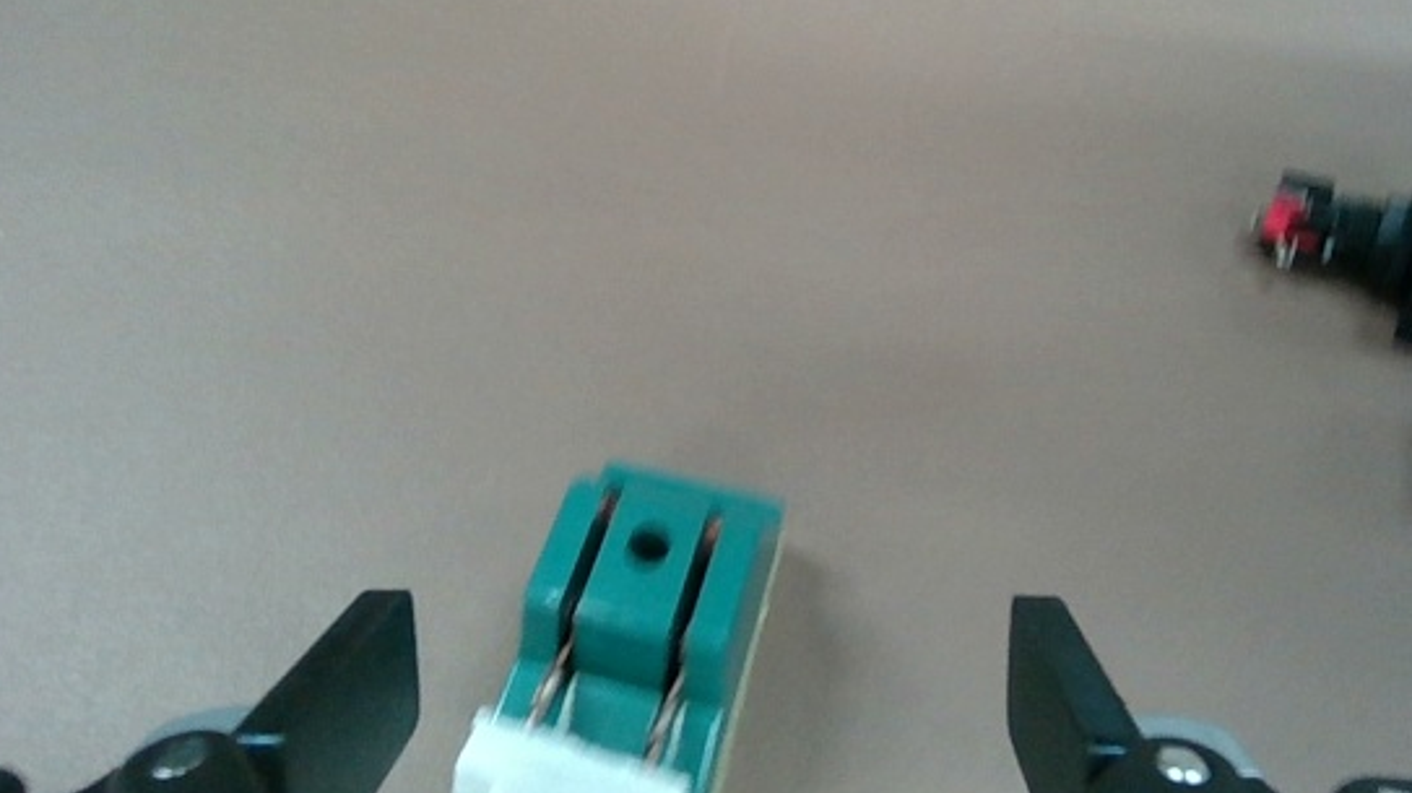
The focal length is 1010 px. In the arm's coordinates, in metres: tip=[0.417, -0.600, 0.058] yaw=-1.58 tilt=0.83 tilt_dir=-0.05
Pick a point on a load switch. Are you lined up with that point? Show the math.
Load switch: pixel (627, 664)
Spot straight below the gripper: (714, 730)
Gap right in the image ≈ -0.017 m
Gap up in the image ≈ 0.010 m
Image right, in the arm's axes = (cos(yaw), sin(yaw)) = (cos(-1.58), sin(-1.58)) = (-0.009, -1.000)
Image up, in the arm's axes = (-sin(yaw), cos(yaw)) = (1.000, -0.009)
Move = gap right * image right + gap up * image up = -0.017 * (-0.009, -1.000) + 0.010 * (1.000, -0.009) = (0.010, 0.017) m
Target = tip + move = (0.417, -0.600) + (0.010, 0.017) = (0.427, -0.583) m
Distance to move = sqrt(0.010^2 + 0.017^2) = 0.01972 m
Lined up (within 0.02 m)? 0.01972 < 0.02, so yes
